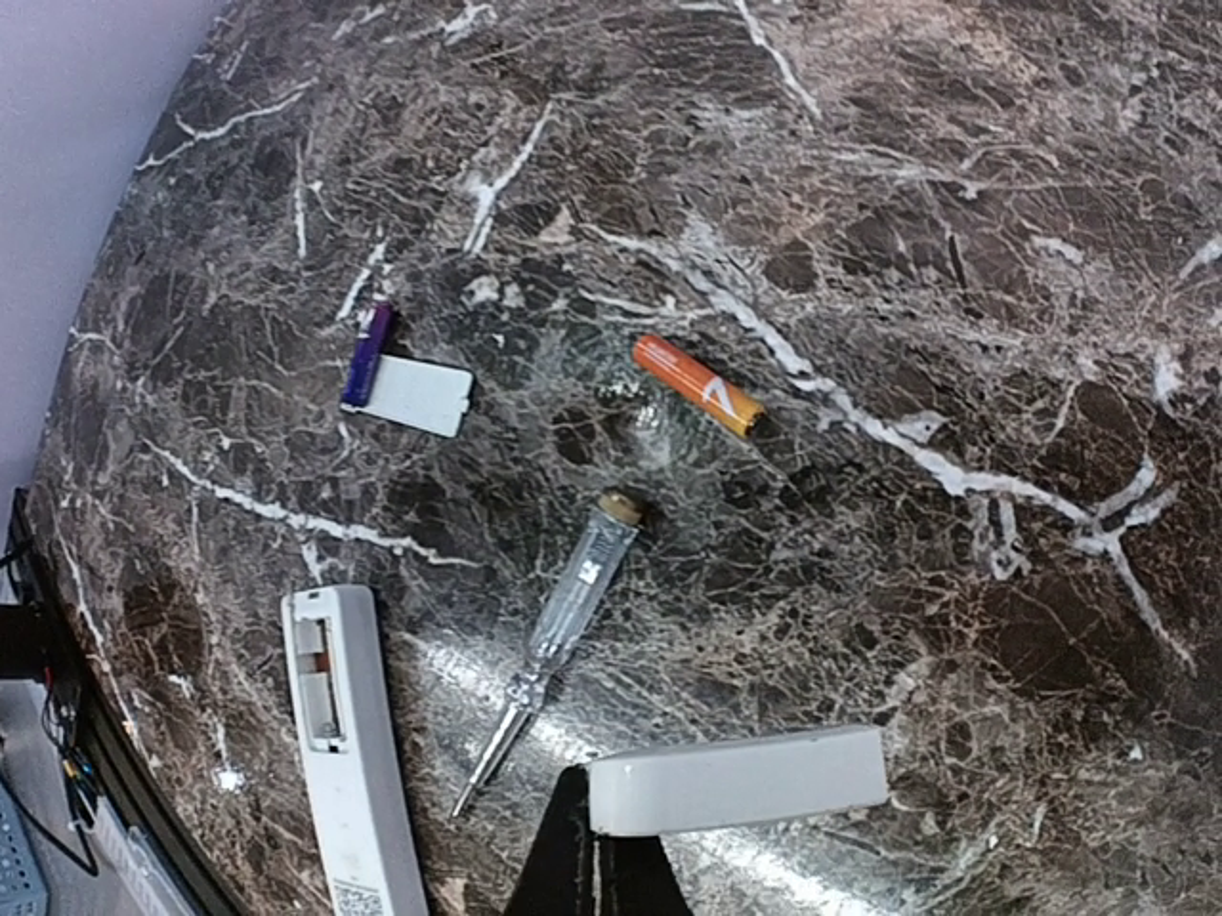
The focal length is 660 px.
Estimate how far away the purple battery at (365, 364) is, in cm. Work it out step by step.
Physical size ≈ 4.2 cm
Opposite edges: (355, 408), (381, 304)
Apparent size = √((381 - 355)² + (408 - 304)²) = 107 px
Distance = focal length × physical size / apparent size = 660 × 4.2 / 107 = 25.9 cm
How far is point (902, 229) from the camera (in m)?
0.167
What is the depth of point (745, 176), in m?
0.192
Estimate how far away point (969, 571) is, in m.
0.148
